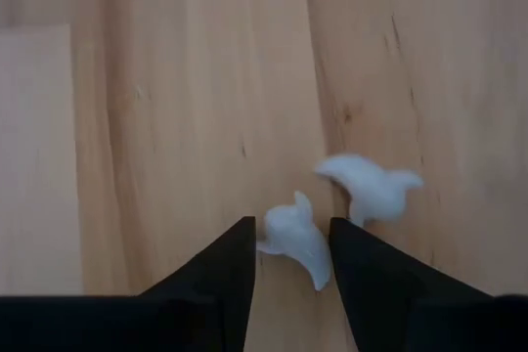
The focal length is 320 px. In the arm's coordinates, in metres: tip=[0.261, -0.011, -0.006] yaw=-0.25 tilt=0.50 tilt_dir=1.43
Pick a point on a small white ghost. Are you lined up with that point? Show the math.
Small white ghost: at (294, 239)
Spot straight below the gripper: (299, 234)
Offset right in the image ≈ -0.002 m
Offset up in the image ≈ -0.001 m
Image right, in the arm's axes = (cos(yaw), sin(yaw)) = (cos(-0.25), sin(-0.25)) = (0.969, -0.247)
Image up, in the arm's axes = (-sin(yaw), cos(yaw)) = (0.247, 0.969)
Move = offset right × image right + offset up × image up = -0.002 × (0.969, -0.247) + (-0.001) × (0.247, 0.969) = (-0.002, 0.000) m
Target = tip + move = (0.261, -0.011) + (-0.002, 0.000) = (0.259, -0.011) m
Distance to move = √((-0.002)² + 0.000²) = 0.002 m
Lined up (within 0.02 m)? 0.002 < 0.02, so yes
